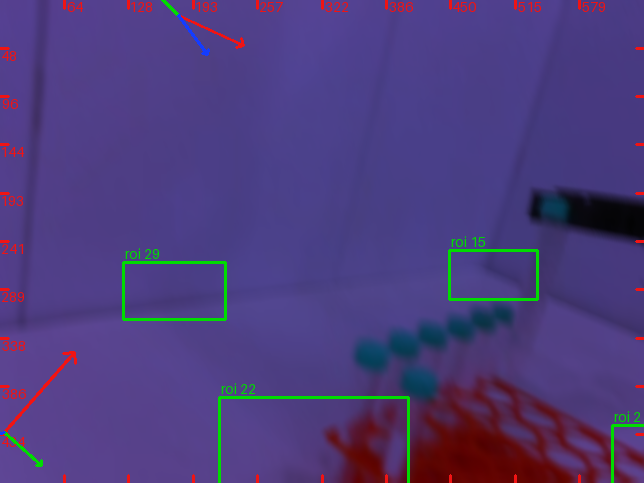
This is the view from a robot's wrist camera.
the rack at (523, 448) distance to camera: 16.6 inches
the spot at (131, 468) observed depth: 15.7 inches
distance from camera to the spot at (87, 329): 21.8 inches
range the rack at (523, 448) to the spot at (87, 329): 14.8 inches
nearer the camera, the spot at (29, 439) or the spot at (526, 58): the spot at (29, 439)
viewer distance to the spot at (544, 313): 34.6 inches
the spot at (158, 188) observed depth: 22.6 inches
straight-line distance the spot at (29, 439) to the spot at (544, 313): 27.5 inches
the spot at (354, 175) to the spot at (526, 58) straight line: 13.6 inches
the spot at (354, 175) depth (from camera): 29.2 inches
